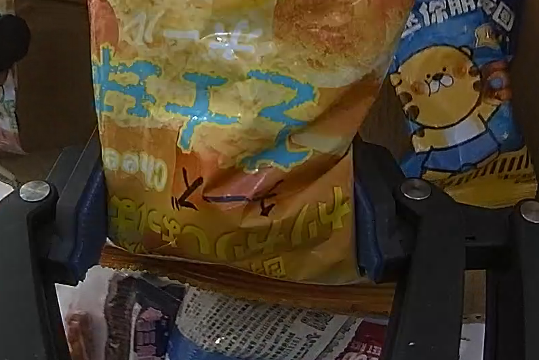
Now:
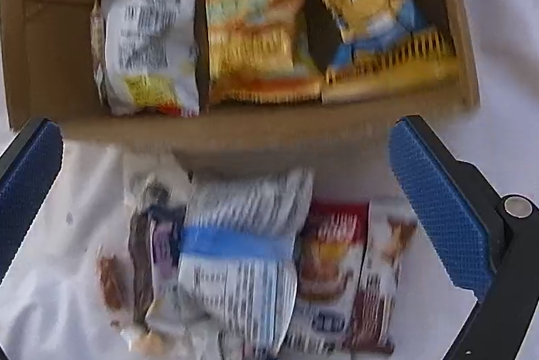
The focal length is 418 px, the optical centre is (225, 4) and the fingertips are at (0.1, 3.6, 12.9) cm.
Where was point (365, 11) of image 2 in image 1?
[447, 114]
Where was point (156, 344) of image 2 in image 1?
out of view
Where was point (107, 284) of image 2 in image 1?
[74, 345]
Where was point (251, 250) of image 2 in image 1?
out of view
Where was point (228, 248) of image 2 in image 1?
out of view
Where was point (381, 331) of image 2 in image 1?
out of view
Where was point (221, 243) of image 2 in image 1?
out of view
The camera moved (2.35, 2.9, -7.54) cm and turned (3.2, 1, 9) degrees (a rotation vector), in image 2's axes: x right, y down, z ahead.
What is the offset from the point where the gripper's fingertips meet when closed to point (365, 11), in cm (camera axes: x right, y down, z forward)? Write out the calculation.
In image 1: (447, 114)
Lens distortion: too large to triangulate
Depth by eye ≈ 20.8 cm
Right of the camera ≈ 7.3 cm
Down from the camera ≈ 0.4 cm
Offset = (right, down, depth) - fingertips = (7.3, 0.4, 20.8) - (0.1, 3.6, 12.9) = (7.2, -3.2, 7.9) cm
Would closing now pinch that exact spot? no
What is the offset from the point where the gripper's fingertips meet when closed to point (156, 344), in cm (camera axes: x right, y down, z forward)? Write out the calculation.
In image 1: out of view, so can't triangulate
Depth by eye ≈ 20.6 cm
Right of the camera ≈ -4.6 cm
Down from the camera ≈ 22.5 cm
Offset = (right, down, depth) - fingertips = (-4.6, 22.5, 20.6) - (0.1, 3.6, 12.9) = (-4.7, 18.9, 7.7) cm
Would closing now pinch that exact spot? no
